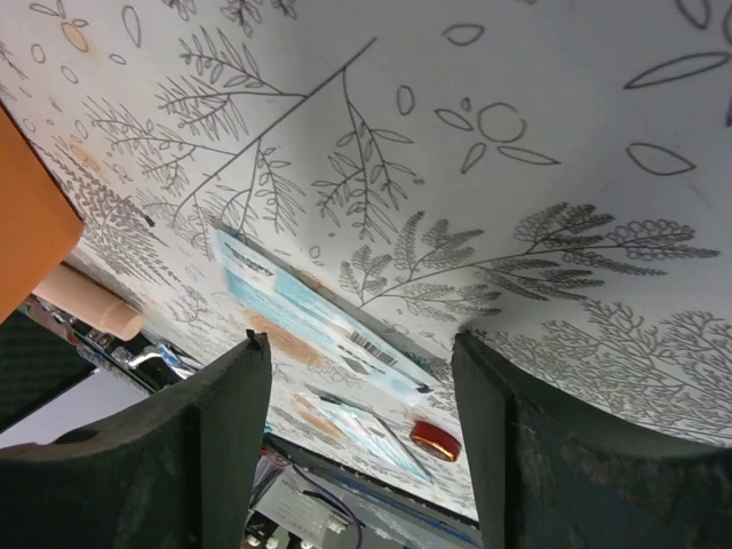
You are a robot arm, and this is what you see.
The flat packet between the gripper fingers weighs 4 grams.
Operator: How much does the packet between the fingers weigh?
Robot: It weighs 4 grams.
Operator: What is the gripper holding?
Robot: Nothing; its fingers are open.
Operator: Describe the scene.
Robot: A black two-fingered gripper is over a pale surface printed with dark outlines of leaves and branches. Flat white and light-blue packets and a small shiny red-orange object lie on it. An orange object is at the left edge, with a peach-coloured cylinder and some clutter below it.
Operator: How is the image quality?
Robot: Slightly soft and grainy, with dim, uneven lighting.
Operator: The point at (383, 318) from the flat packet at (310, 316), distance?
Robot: 3.6 centimetres
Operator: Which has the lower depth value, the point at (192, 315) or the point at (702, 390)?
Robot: the point at (702, 390)
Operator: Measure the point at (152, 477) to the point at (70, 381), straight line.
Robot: 81.4 centimetres
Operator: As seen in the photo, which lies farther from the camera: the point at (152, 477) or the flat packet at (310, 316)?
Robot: the flat packet at (310, 316)
